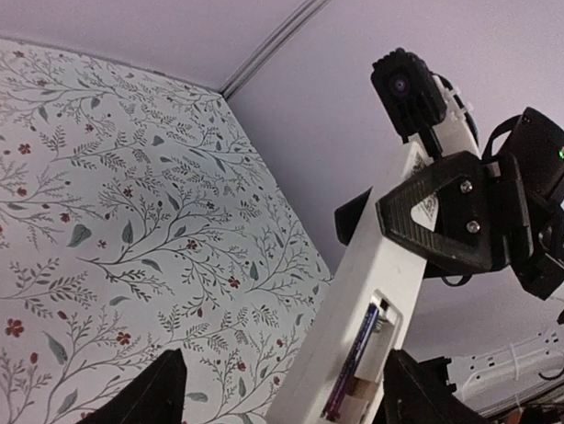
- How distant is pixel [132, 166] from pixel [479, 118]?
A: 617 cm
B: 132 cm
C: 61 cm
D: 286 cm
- C
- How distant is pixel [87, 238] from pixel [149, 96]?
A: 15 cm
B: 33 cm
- B
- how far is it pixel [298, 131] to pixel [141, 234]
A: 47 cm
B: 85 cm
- A
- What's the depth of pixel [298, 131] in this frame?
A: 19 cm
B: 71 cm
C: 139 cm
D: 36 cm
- B
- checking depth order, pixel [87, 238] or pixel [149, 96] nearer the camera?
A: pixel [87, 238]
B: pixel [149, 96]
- A
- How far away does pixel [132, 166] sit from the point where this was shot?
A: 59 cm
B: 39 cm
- B
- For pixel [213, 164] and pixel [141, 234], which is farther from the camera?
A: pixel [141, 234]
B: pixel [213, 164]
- B
